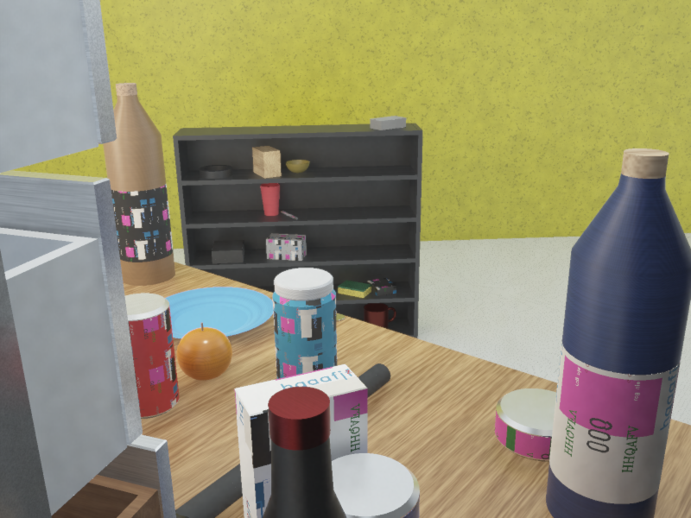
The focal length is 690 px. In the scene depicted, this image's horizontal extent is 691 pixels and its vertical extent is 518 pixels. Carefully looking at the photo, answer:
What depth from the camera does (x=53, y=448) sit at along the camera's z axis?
0.330m

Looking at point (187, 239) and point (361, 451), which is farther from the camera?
point (187, 239)

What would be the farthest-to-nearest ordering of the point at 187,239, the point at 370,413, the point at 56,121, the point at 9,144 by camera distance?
the point at 187,239 → the point at 370,413 → the point at 56,121 → the point at 9,144

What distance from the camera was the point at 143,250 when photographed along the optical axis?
1.087 metres

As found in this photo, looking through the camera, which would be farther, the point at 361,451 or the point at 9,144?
the point at 361,451

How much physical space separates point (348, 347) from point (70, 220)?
0.580m

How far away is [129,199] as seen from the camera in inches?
41.63

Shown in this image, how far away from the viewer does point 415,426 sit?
0.721 m

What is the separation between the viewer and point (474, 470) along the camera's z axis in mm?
651

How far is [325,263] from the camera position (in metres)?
2.362

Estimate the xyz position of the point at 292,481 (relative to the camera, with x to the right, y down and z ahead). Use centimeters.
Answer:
(-2.6, 10.7, 33.2)

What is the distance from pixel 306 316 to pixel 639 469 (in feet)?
1.139

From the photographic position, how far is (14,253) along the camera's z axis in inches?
14.03

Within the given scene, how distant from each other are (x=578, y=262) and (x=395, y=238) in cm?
200.0

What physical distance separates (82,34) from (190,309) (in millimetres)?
713

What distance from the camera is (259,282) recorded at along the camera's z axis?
8.330 ft

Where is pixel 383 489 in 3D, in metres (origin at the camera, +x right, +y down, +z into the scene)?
(0.025, 0.153, 0.458)

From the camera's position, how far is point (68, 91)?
0.315m

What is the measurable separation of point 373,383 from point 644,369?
1.075 feet

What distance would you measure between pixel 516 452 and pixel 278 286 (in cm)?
29.3

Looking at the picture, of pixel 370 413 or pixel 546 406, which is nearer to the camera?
pixel 546 406

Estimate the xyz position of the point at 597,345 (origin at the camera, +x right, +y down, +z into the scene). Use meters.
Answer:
(0.187, 0.064, 0.512)

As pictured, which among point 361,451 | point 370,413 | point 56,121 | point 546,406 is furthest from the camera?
point 370,413
